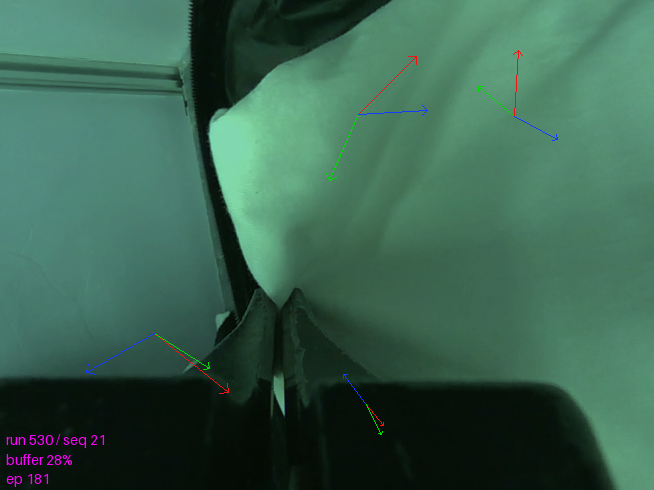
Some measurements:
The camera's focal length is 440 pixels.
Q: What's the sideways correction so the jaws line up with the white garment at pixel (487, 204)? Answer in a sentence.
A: Lining my fingers up with the white garment at pixel (487, 204) takes a sideways move of 78 mm right.
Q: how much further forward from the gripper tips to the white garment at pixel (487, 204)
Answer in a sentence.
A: For the fingertips to be even with the white garment at pixel (487, 204), the arm must advance 35 mm.
